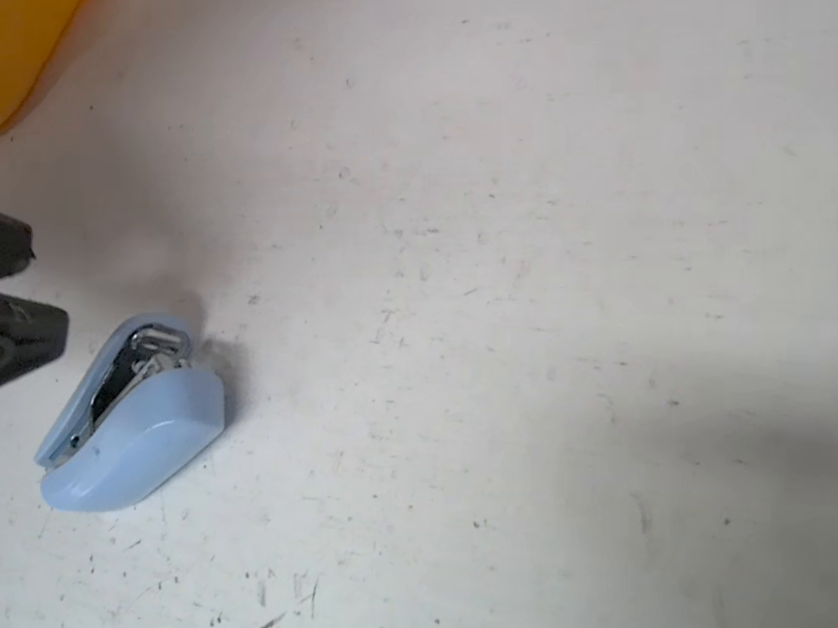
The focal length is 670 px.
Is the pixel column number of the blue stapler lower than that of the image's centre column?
Yes
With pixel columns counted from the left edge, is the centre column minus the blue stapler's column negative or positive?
Positive
